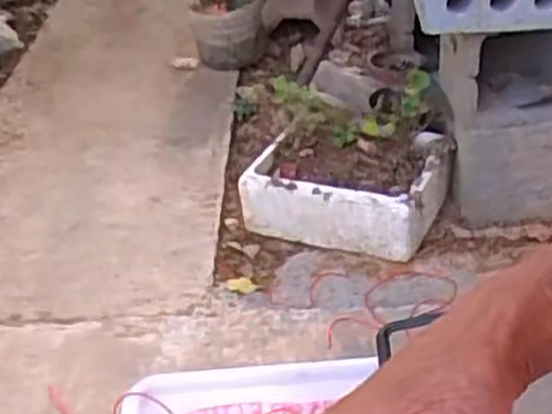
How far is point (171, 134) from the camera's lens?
1.740 m

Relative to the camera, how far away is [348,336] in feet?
3.926

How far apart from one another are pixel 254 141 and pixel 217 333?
58.6 cm

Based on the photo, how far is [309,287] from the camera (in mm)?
1313

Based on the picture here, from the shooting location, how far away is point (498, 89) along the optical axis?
52.95 inches

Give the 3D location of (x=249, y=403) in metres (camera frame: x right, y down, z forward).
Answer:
(-0.033, 0.244, 1.025)

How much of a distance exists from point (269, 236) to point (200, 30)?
690 millimetres

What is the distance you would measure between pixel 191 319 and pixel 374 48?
101.1 centimetres

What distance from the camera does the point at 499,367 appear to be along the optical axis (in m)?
0.298

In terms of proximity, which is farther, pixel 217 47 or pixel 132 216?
pixel 217 47

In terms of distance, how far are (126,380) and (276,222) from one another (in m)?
0.380

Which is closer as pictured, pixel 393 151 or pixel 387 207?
pixel 387 207

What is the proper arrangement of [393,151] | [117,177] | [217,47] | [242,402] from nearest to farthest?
[242,402]
[393,151]
[117,177]
[217,47]

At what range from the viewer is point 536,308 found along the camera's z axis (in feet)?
1.049

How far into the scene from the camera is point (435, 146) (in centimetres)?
142.9

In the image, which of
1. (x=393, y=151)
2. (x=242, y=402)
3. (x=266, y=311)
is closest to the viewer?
(x=242, y=402)

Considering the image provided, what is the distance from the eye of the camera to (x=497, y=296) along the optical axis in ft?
1.047

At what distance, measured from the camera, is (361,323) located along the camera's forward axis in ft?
3.993

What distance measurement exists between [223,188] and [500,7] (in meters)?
0.641

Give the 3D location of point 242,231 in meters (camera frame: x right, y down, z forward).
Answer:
(-0.059, 0.043, 1.455)

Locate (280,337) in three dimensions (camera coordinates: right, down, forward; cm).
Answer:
(0.7, 19.1, 120.6)

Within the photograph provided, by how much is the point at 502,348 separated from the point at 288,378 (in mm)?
730
